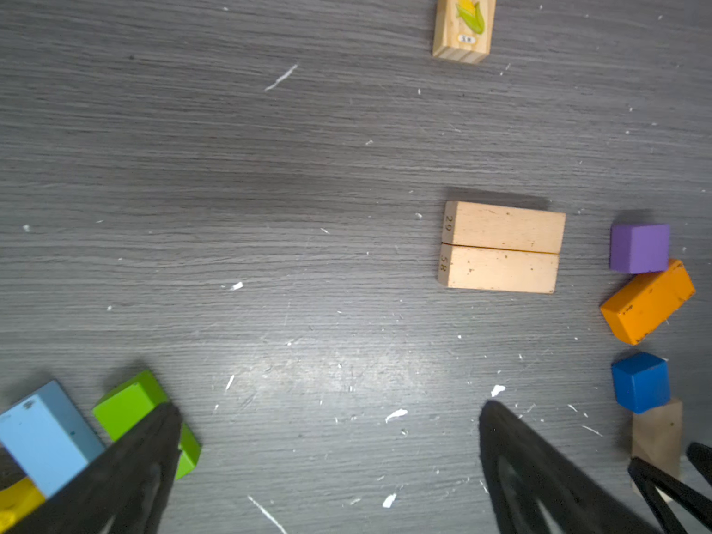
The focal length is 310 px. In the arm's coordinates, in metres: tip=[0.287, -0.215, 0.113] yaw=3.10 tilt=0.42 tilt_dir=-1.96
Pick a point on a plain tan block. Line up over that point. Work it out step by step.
Plain tan block: pixel (495, 227)
Spot straight below the gripper: (296, 319)
Offset right in the image ≈ 0.120 m
Offset up in the image ≈ 0.054 m
Image right, in the arm's axes = (cos(yaw), sin(yaw)) = (cos(3.10), sin(3.10)) = (-0.999, 0.042)
Image up, in the arm's axes = (-sin(yaw), cos(yaw)) = (-0.042, -0.999)
Move = offset right × image right + offset up × image up = 0.120 × (-0.999, 0.042) + 0.054 × (-0.042, -0.999) = (-0.122, -0.049) m
Target = tip + move = (0.287, -0.215) + (-0.122, -0.049) = (0.165, -0.264) m
Length of the move = √((-0.122)² + (-0.049)²) = 0.131 m
Lined up already (within 0.02 m)? 0.131 ≥ 0.02, so no
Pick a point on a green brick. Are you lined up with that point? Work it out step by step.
Green brick: pixel (137, 396)
Spot straight below the gripper: (296, 319)
Offset right in the image ≈ -0.090 m
Offset up in the image ≈ -0.034 m
Image right, in the arm's axes = (cos(yaw), sin(yaw)) = (cos(3.10), sin(3.10)) = (-0.999, 0.042)
Image up, in the arm's axes = (-sin(yaw), cos(yaw)) = (-0.042, -0.999)
Move = offset right × image right + offset up × image up = -0.090 × (-0.999, 0.042) + (-0.034) × (-0.042, -0.999) = (0.091, 0.030) m
Target = tip + move = (0.287, -0.215) + (0.091, 0.030) = (0.378, -0.185) m
Length of the move = √(0.091² + 0.030²) = 0.096 m
Lined up (within 0.02 m)? 0.096 ≥ 0.02, so no
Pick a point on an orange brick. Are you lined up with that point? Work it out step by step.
Orange brick: pixel (654, 294)
Spot straight below the gripper: (296, 319)
Offset right in the image ≈ 0.244 m
Offset up in the image ≈ 0.010 m
Image right, in the arm's axes = (cos(yaw), sin(yaw)) = (cos(3.10), sin(3.10)) = (-0.999, 0.042)
Image up, in the arm's axes = (-sin(yaw), cos(yaw)) = (-0.042, -0.999)
Move = offset right × image right + offset up × image up = 0.244 × (-0.999, 0.042) + 0.010 × (-0.042, -0.999) = (-0.244, 0.000) m
Target = tip + move = (0.287, -0.215) + (-0.244, 0.000) = (0.043, -0.215) m
Length of the move = √((-0.244)² + 0.000²) = 0.244 m
Lined up (within 0.02 m)? 0.244 ≥ 0.02, so no
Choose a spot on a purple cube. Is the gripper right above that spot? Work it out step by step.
Purple cube: pixel (639, 242)
Spot straight below the gripper: (296, 319)
Offset right in the image ≈ 0.226 m
Offset up in the image ≈ 0.044 m
Image right, in the arm's axes = (cos(yaw), sin(yaw)) = (cos(3.10), sin(3.10)) = (-0.999, 0.042)
Image up, in the arm's axes = (-sin(yaw), cos(yaw)) = (-0.042, -0.999)
Move = offset right × image right + offset up × image up = 0.226 × (-0.999, 0.042) + 0.044 × (-0.042, -0.999) = (-0.228, -0.034) m
Target = tip + move = (0.287, -0.215) + (-0.228, -0.034) = (0.059, -0.249) m
Length of the move = √((-0.228)² + (-0.034)²) = 0.231 m
Lined up (within 0.02 m)? 0.231 ≥ 0.02, so no
